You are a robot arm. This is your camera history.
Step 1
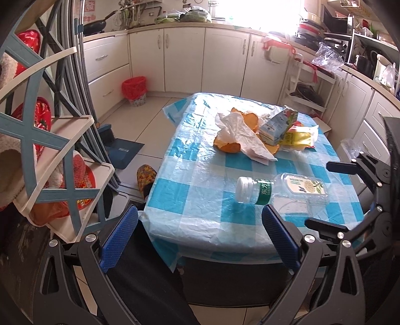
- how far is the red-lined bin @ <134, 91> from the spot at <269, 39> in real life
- 122.3 centimetres
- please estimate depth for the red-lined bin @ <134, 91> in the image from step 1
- 120.7 centimetres
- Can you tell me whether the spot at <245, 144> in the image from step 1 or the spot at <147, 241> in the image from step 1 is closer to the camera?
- the spot at <147, 241> in the image from step 1
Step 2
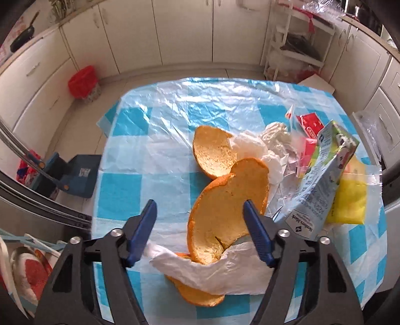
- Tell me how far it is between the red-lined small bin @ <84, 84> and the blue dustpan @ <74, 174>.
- 67.8 centimetres
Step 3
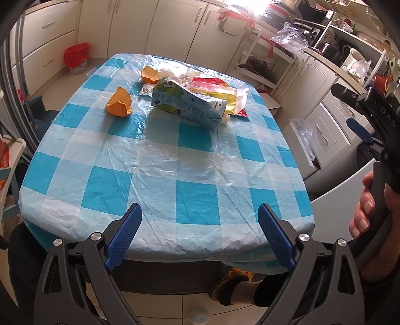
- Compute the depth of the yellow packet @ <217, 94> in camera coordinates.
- 29.5 centimetres
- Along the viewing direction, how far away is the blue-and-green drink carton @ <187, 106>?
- 24.5 centimetres
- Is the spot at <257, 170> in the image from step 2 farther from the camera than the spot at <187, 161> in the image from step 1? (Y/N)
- N
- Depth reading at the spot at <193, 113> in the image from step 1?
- 41.4 centimetres
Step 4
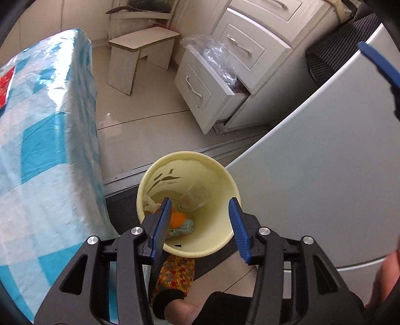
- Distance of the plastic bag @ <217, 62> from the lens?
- 45.1 centimetres
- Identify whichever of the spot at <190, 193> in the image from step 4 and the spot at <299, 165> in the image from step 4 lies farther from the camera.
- the spot at <190, 193> in the image from step 4
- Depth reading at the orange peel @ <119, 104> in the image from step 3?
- 19.3 centimetres
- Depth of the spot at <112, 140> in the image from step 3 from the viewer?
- 19.3 centimetres
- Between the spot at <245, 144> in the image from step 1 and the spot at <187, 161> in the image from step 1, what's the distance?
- 11.9 centimetres
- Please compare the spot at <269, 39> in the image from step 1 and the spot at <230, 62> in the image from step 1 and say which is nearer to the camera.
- the spot at <269, 39> in the image from step 1
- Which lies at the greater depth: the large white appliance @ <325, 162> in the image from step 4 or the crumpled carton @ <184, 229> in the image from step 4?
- the crumpled carton
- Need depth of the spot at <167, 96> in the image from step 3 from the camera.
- 23.9 centimetres
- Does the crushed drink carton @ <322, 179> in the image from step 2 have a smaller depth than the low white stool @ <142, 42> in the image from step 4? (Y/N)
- Y
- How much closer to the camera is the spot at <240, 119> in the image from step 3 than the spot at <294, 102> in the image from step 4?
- 32.0 centimetres
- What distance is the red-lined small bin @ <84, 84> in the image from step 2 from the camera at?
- 76.4 centimetres
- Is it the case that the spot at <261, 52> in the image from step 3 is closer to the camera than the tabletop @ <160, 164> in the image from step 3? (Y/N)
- N
